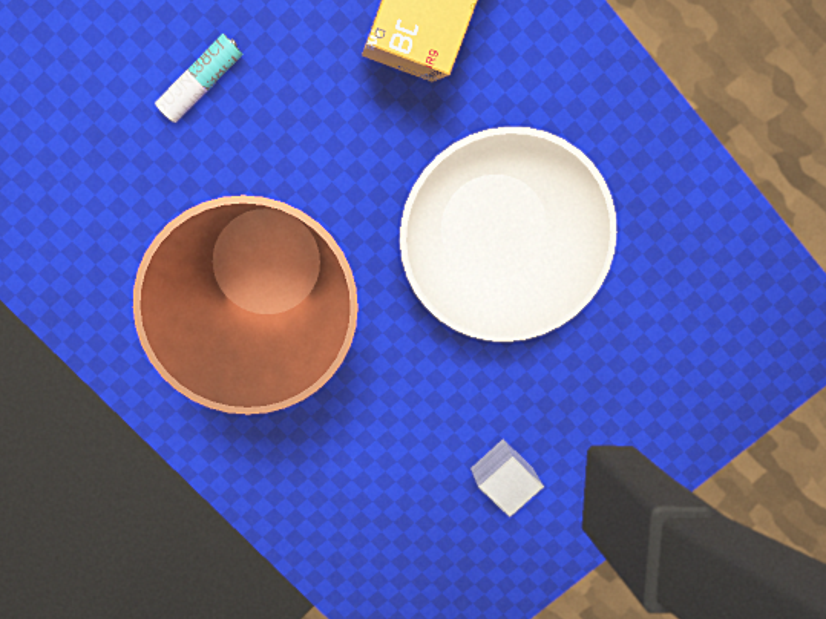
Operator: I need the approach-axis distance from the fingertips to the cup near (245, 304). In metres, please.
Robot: 0.28 m.
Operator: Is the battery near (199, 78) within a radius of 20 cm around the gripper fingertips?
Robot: No.
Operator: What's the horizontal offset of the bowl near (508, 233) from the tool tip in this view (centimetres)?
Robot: Right: 11 cm.
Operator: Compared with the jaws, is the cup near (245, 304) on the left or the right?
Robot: Left.
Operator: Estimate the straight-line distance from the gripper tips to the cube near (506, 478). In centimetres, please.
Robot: 31 cm.
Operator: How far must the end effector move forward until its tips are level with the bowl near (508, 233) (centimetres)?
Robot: 28 cm.
